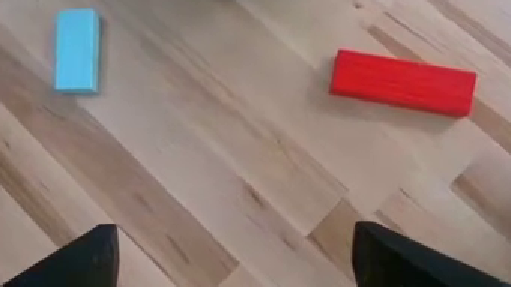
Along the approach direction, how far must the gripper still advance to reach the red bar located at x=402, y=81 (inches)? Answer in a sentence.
The approach-axis offset between the TCP and the red bar located at x=402, y=81 is 8.9 inches.
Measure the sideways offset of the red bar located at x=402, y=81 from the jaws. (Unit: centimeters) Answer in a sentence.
Compared with the fingertips, the red bar located at x=402, y=81 sits off to the side by 12.6 centimeters right.
